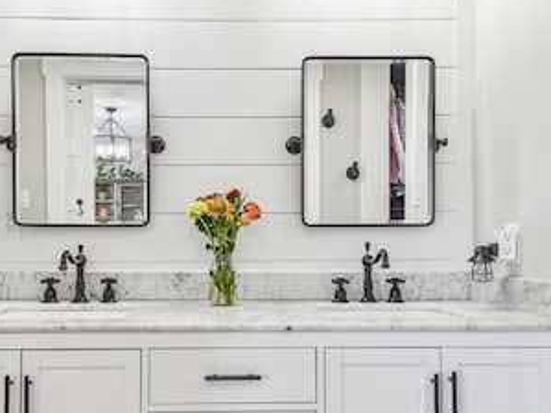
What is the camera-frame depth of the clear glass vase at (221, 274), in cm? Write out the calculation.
Edge pixels: (222, 249), (223, 306)
True size parallel to the image plane ≈ 20.0 cm
Apparent size = √((223 - 222)² + (306 - 249)²) = 57 px
Focal length ≈ 530 px
Depth = focal length · true size / apparent size = 530 · 20.0 / 57 = 186.0 cm
